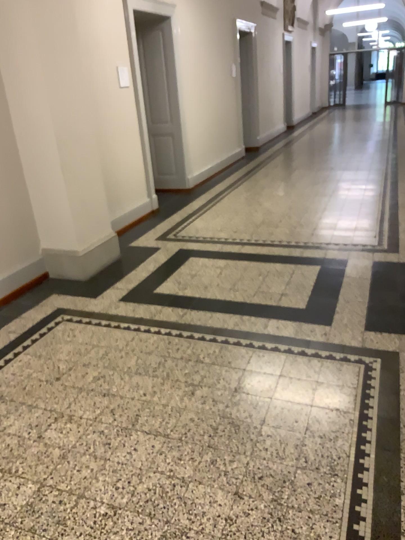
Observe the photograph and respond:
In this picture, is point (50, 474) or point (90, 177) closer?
point (50, 474)

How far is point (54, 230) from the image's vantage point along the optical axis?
3900 millimetres

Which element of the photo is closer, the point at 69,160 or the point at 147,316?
the point at 147,316

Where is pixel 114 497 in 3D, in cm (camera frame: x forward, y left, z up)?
(184, 36, -93)

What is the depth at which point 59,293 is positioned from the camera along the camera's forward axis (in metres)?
3.77

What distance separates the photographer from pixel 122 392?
2465 millimetres

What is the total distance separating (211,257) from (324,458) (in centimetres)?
254

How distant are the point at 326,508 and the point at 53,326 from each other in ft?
7.24

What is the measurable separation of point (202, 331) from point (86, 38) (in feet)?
8.98

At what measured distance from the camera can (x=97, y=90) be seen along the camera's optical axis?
4.19m

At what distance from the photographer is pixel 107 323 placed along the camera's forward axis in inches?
127

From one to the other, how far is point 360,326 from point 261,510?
1532 millimetres

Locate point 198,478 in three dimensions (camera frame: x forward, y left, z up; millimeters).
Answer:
(1896, 21, -879)

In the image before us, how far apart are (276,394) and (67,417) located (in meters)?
1.08

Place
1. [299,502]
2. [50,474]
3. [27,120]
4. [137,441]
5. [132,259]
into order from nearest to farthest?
[299,502] → [50,474] → [137,441] → [27,120] → [132,259]

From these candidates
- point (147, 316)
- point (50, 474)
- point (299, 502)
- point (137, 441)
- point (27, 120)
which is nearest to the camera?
point (299, 502)

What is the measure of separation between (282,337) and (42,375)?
4.85 ft

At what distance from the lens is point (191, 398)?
2385mm

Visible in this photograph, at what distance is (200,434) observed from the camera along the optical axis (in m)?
2.13

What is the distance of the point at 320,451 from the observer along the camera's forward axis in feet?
6.50

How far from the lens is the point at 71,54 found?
3.66 m

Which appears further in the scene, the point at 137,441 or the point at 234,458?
the point at 137,441

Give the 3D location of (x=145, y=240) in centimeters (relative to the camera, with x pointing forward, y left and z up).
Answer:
(483, 61, 30)
